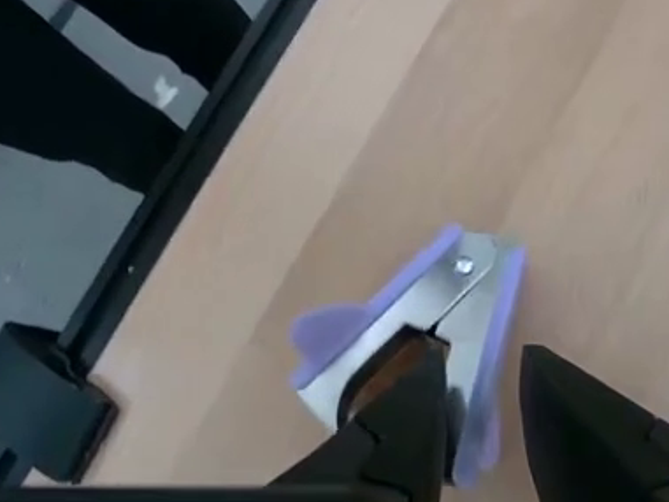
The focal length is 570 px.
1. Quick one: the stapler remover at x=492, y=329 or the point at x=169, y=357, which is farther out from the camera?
point at x=169, y=357
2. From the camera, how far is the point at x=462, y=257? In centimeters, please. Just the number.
12.5
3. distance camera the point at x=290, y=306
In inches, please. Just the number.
6.1
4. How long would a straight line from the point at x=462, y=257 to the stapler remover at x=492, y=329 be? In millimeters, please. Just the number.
18
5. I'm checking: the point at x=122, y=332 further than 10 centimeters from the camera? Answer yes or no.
Yes
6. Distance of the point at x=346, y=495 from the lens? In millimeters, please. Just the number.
35
